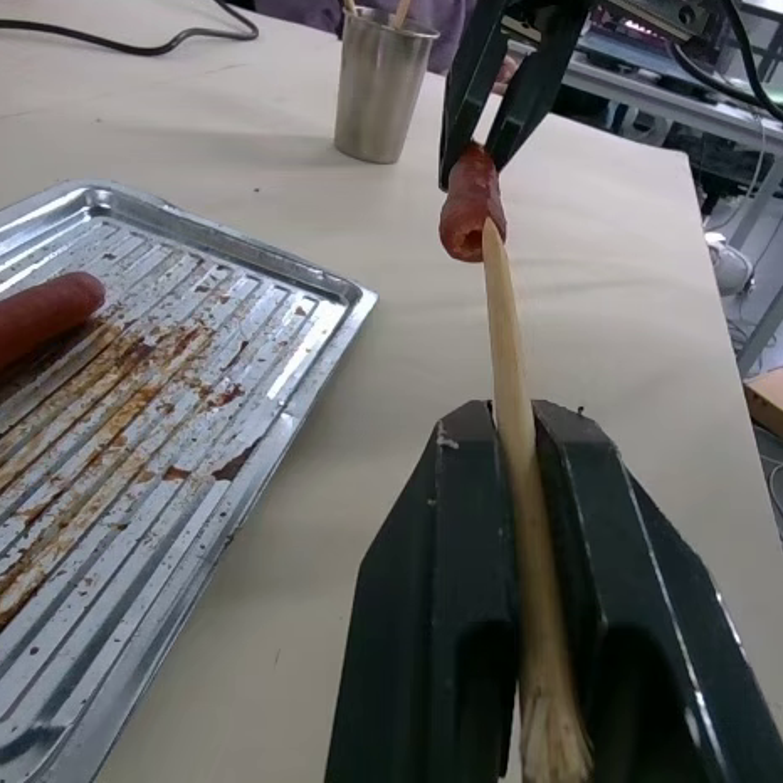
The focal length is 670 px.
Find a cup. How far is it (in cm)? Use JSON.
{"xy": [383, 59], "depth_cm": 41.3}
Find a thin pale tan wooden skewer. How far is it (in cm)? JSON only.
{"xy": [555, 753], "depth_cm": 6.0}
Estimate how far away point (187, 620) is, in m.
0.155
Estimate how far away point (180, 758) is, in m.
0.132
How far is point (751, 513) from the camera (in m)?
0.255
